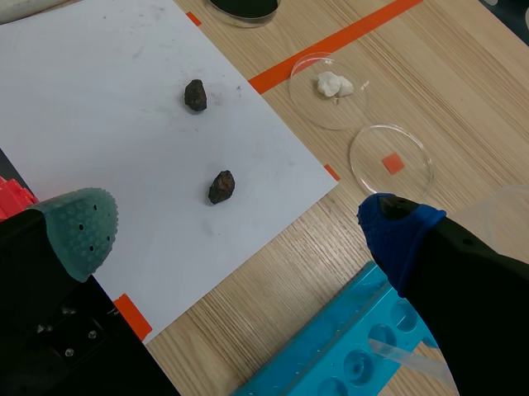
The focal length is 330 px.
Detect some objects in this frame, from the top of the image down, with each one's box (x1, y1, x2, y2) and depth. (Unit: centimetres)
1. clear petri dish: [205, 0, 281, 28], 34.3 cm
2. white paper sheet: [0, 0, 336, 341], 29.3 cm
3. clear petri dish: [289, 53, 369, 130], 33.1 cm
4. white cotton ball: [315, 72, 341, 97], 32.7 cm
5. white cotton ball: [337, 76, 354, 97], 33.3 cm
6. dark brown rock: [184, 79, 207, 111], 29.0 cm
7. clear petri dish: [350, 125, 434, 200], 32.4 cm
8. red plastic object: [382, 153, 404, 176], 32.3 cm
9. dark brown rock: [208, 170, 236, 205], 26.4 cm
10. red plastic object: [0, 177, 38, 221], 21.8 cm
11. blue plastic tube rack: [231, 262, 436, 396], 21.9 cm

